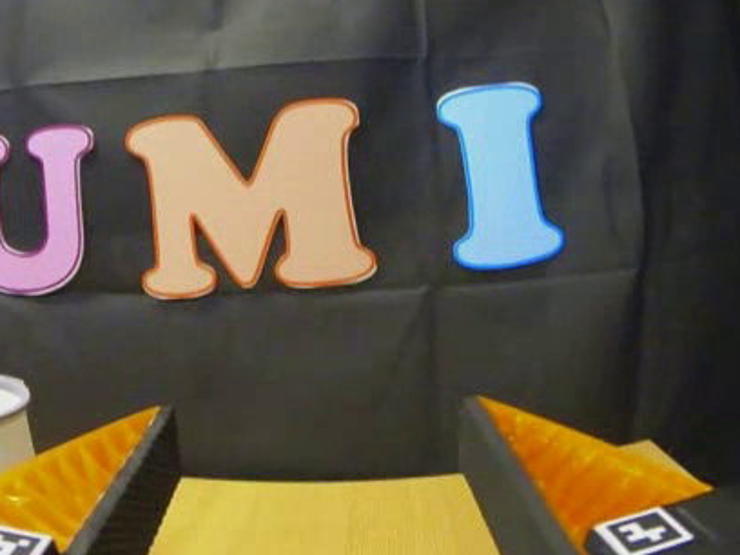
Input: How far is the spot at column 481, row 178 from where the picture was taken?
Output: 85.2cm
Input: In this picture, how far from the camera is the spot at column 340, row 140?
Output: 84.1cm
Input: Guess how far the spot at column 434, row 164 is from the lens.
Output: 85.1cm
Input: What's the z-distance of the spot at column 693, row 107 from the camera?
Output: 83.7cm
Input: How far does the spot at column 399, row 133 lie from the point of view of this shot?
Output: 84.6cm
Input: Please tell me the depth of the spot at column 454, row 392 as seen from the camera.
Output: 88.2cm
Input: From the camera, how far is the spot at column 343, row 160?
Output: 84.4cm
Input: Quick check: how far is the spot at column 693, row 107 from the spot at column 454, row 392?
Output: 65.2cm
